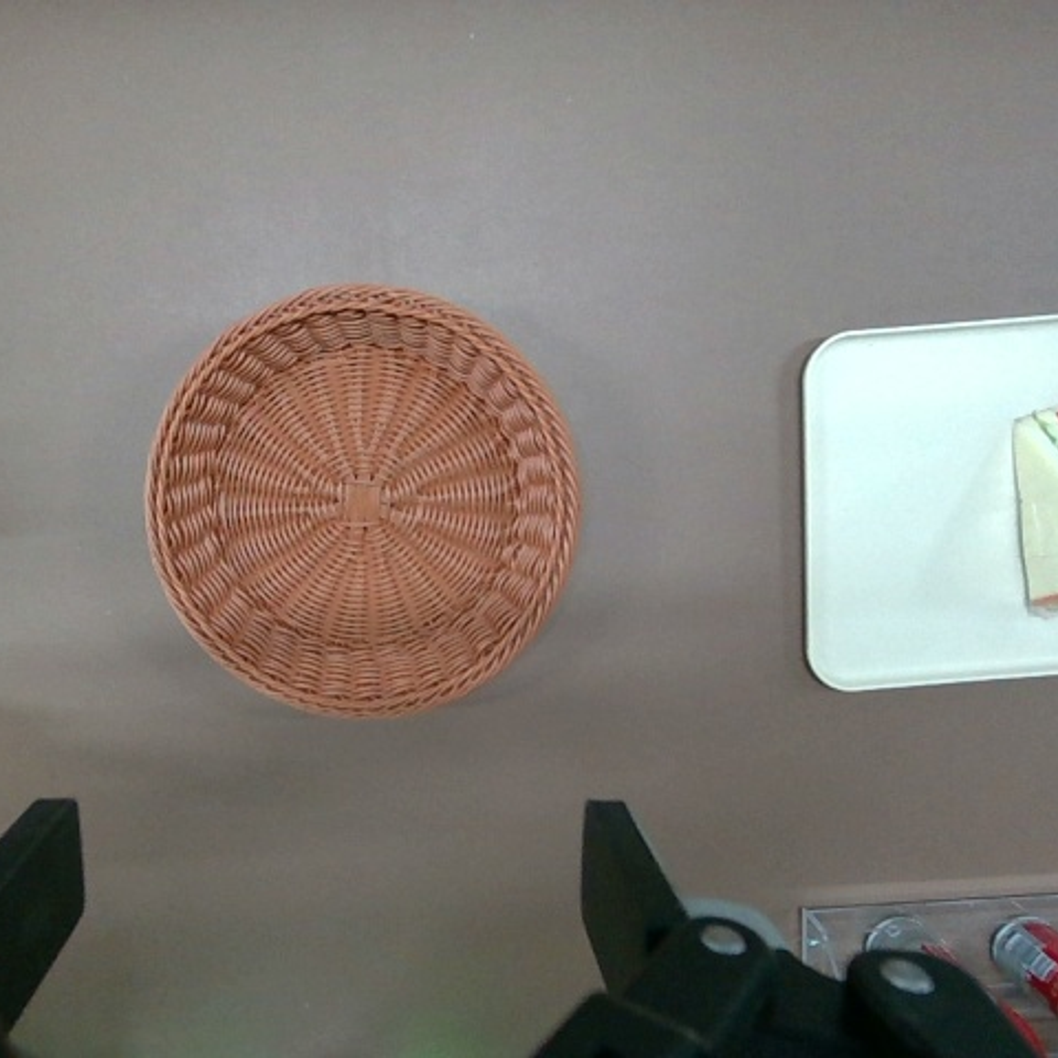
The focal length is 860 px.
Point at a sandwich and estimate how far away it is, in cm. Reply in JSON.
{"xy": [1056, 508], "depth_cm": 60.5}
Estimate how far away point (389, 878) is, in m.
0.67
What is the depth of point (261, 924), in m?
0.68
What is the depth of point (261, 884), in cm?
67.0
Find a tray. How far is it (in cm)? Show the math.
Pixel: (915, 508)
Opposite edges: (952, 325), (952, 682)
Apparent span = 682 - 325 = 357 px
Actual span ≈ 26.3 cm
Depth = focal length × actual span / apparent span = 860 × 26.3 / 357 = 63.4 cm
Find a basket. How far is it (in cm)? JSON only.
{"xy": [364, 501], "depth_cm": 62.0}
